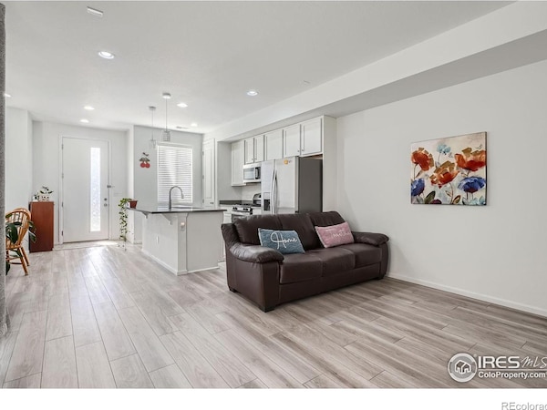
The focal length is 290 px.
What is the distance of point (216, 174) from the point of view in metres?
6.89

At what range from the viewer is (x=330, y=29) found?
2.85 m

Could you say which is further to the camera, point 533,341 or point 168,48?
point 168,48

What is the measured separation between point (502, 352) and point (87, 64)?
5.02 m

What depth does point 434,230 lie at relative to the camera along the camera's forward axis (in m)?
3.73

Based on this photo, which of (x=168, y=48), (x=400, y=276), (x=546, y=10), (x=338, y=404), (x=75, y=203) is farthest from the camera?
(x=75, y=203)

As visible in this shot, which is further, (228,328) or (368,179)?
(368,179)

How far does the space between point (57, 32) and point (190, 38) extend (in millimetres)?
1278

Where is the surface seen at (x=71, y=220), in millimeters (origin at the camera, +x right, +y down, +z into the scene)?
(-4649, 367, 6670)

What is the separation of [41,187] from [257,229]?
5635 mm

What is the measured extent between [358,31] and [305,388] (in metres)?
3.07

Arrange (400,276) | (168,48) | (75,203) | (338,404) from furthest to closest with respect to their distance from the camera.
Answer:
(75,203), (400,276), (168,48), (338,404)

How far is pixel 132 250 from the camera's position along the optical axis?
5934 millimetres

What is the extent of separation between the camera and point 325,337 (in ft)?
7.88

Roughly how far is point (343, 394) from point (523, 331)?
1.94 metres

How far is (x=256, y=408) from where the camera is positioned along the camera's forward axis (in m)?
1.55

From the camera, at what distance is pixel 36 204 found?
18.8 feet

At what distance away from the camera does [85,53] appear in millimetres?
3251

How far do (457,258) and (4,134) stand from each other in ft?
15.1

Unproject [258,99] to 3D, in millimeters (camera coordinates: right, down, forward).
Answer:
(-252, -1748, 4871)

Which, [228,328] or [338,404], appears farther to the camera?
[228,328]

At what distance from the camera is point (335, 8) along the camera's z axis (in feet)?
8.35

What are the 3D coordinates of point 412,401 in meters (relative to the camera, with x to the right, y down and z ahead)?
(0.76, 1.07, 1.62)
